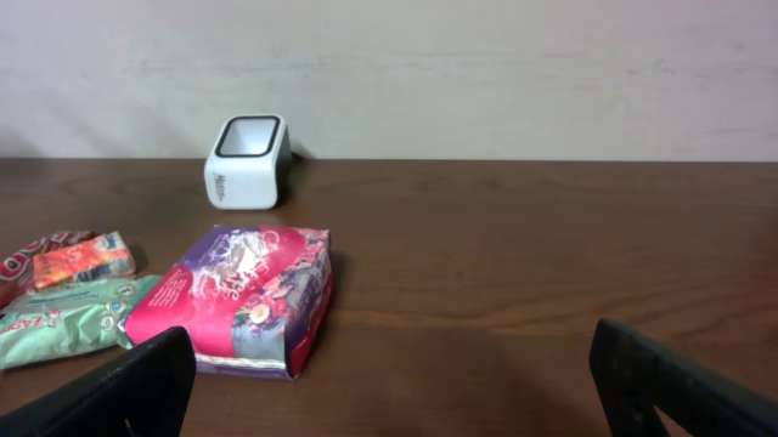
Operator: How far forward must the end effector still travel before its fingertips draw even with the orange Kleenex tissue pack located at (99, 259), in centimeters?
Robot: 24.3 cm
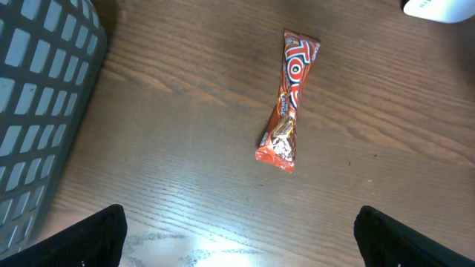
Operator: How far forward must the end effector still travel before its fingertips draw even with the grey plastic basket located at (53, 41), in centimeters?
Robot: 14.6 cm
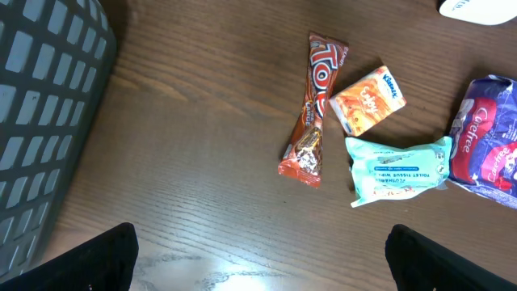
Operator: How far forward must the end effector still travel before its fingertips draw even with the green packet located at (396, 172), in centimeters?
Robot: 17.5 cm
